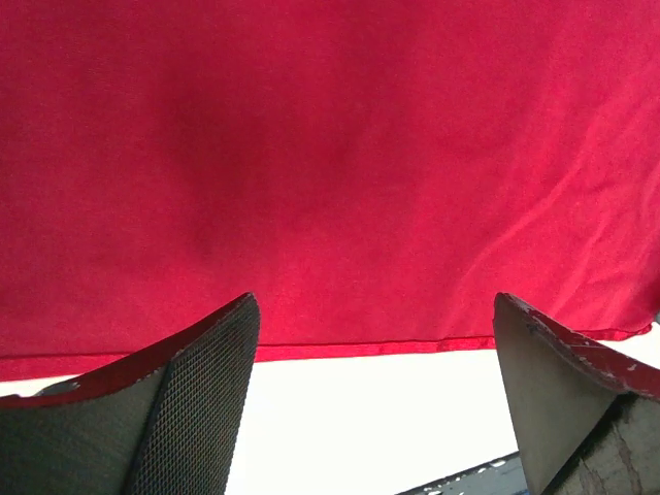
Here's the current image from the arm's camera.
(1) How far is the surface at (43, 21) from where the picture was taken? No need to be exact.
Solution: 13 cm
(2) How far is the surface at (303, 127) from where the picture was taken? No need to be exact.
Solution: 16 cm
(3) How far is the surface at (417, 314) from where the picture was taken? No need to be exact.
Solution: 23 cm
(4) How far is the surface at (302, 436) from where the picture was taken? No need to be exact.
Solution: 24 cm
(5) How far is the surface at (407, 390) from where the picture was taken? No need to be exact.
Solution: 26 cm
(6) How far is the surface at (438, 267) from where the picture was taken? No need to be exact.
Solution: 22 cm
